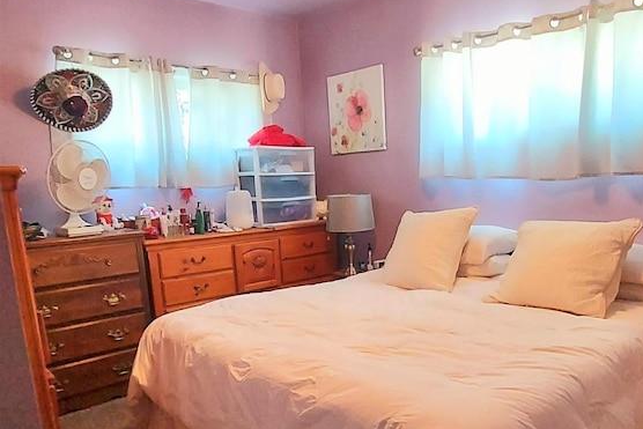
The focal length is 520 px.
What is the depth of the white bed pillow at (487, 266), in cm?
282.6
